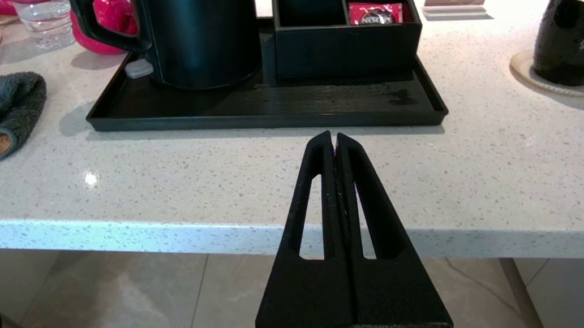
Input: Order the black kettle near (x=193, y=18) and the point at (x=382, y=57) by distance to the camera: which is closest?
Output: the black kettle near (x=193, y=18)
Input: Order the point at (x=552, y=44) and the point at (x=28, y=22) by distance to the camera: which is closest?
Output: the point at (x=552, y=44)
Input: Order the point at (x=37, y=14) and the point at (x=115, y=189) by distance to the camera: which is closest?
Output: the point at (x=115, y=189)
Input: Order the point at (x=188, y=285) and the point at (x=275, y=227) by distance to the camera: which is closest?
Output: the point at (x=275, y=227)
